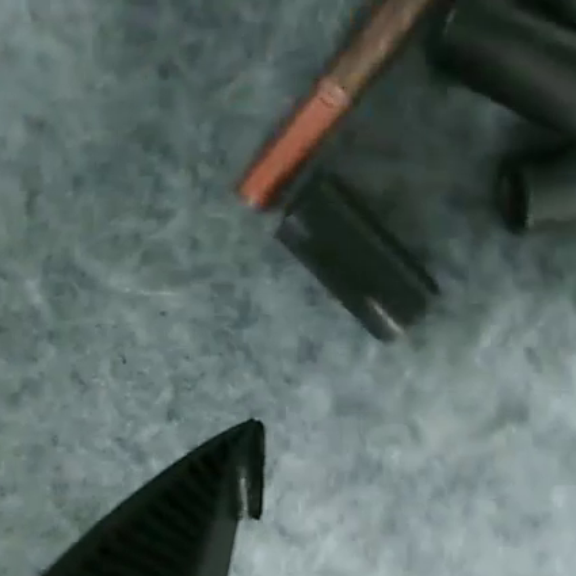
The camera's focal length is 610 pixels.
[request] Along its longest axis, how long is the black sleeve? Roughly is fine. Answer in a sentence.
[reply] The longest side of the black sleeve is approximately 4 centimetres.
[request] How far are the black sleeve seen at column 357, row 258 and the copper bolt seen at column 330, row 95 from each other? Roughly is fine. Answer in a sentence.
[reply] The estimated distance from the copper bolt to the black sleeve is 3 centimetres.
